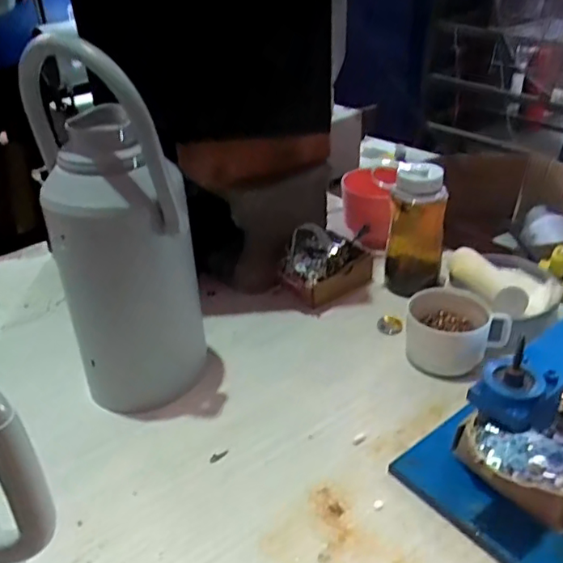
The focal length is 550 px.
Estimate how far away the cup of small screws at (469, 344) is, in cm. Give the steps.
Edge pixels: (405, 331), (511, 331)
Actual size ≈ 14.3 cm
Size in pixels = 511 - 405 = 106 px
Depth = focal length * actual size / size in pixels = 550 * 14.3 / 106 = 74.2 cm
